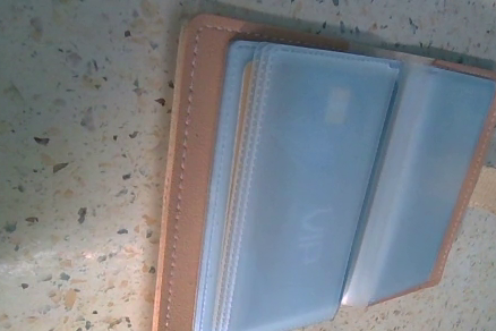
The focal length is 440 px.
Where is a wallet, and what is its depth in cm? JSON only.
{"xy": [327, 158], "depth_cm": 13.8}
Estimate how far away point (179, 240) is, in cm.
12.6
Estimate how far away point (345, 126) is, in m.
0.137
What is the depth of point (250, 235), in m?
0.133
